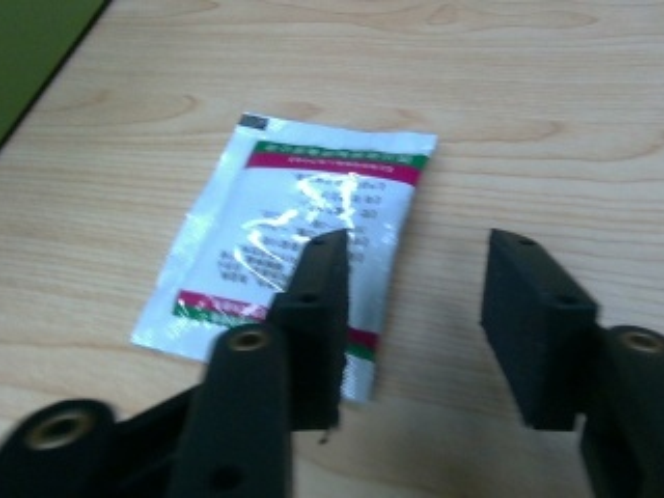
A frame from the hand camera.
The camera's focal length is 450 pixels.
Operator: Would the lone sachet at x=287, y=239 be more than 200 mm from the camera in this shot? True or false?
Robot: false
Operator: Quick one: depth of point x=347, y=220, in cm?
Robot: About 12.8 cm from the camera.
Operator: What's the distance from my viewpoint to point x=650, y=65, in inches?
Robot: The depth is 5.8 in.
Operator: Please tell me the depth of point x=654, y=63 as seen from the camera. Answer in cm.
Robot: Depth: 14.6 cm.
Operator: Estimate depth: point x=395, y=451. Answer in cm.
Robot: Looks like 10.5 cm.
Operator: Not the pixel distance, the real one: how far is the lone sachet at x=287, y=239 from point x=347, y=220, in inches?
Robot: ~0.7 in
